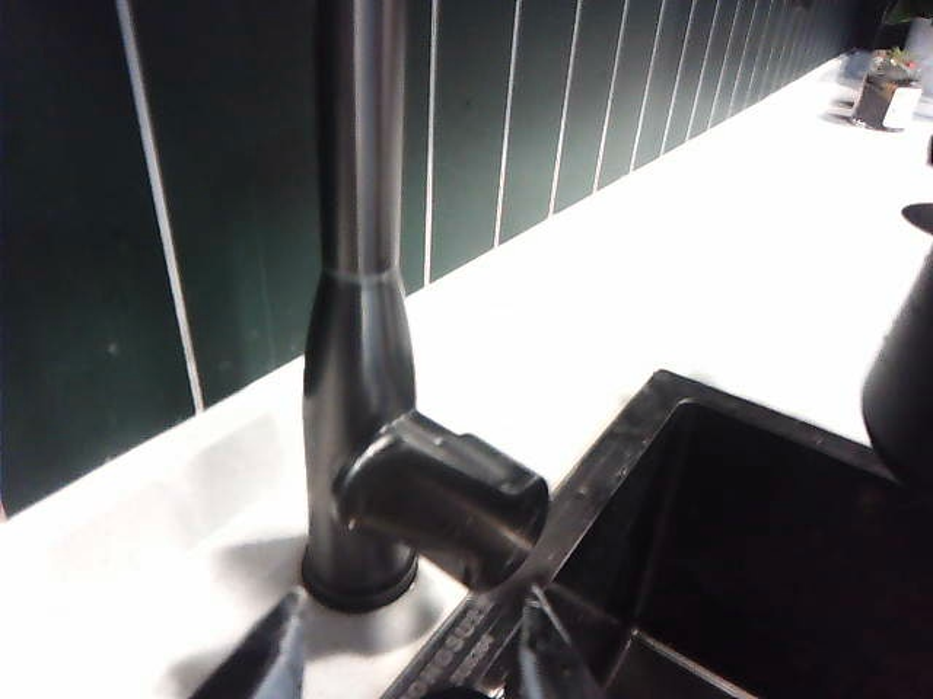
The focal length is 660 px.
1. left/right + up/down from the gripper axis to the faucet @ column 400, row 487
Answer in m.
0.017 left, 0.062 down
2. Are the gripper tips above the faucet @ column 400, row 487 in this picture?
no
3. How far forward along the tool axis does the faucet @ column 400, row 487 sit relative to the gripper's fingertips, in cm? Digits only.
10.0
